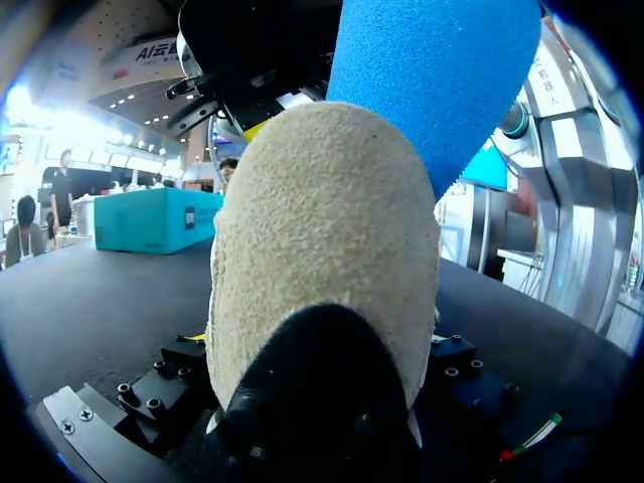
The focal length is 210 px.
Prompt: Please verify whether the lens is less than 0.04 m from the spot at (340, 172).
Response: no

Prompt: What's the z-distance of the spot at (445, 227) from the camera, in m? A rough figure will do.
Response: 2.2 m

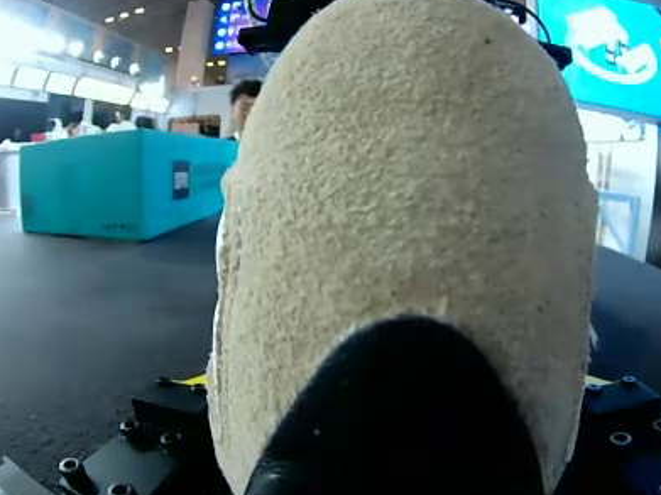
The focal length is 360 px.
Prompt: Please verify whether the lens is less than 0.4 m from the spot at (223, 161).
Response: no

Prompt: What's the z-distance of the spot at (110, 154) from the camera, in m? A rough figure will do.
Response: 0.4 m

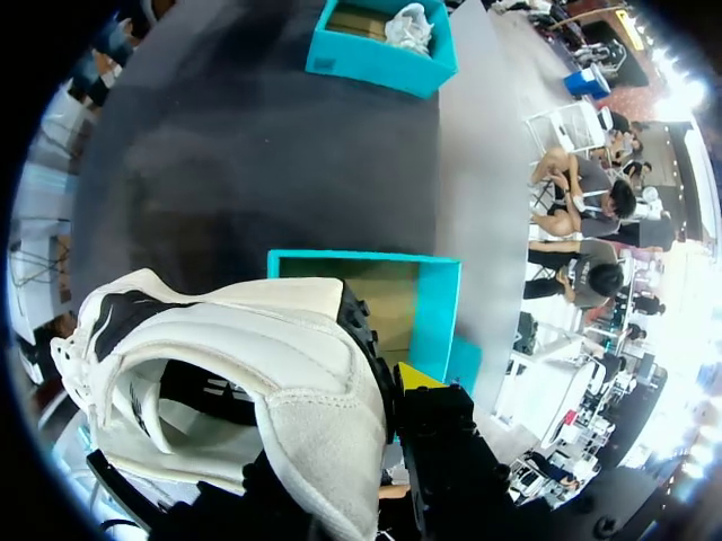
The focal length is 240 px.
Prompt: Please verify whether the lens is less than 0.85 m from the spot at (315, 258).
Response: yes

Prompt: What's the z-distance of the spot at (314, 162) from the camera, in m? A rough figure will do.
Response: 0.4 m

